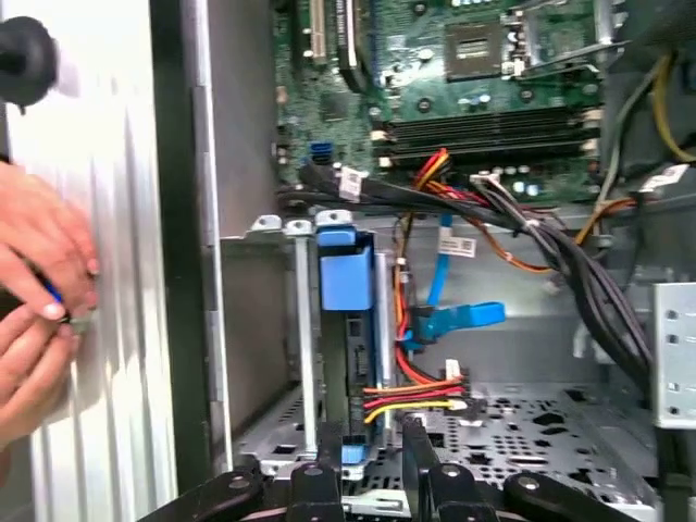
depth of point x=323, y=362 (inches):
8.5
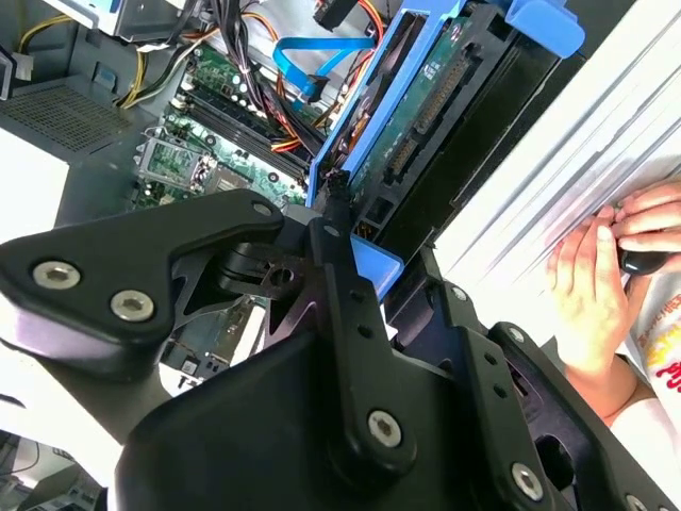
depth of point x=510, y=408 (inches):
3.1
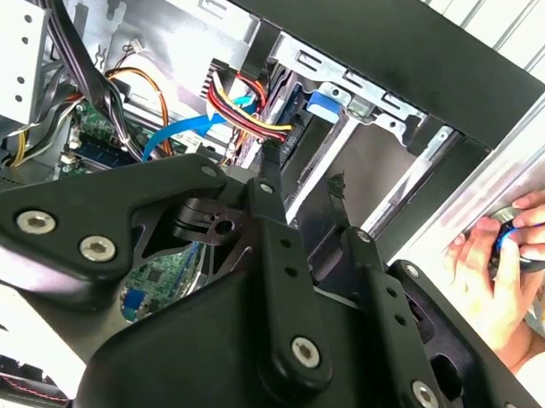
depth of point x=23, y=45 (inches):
6.4
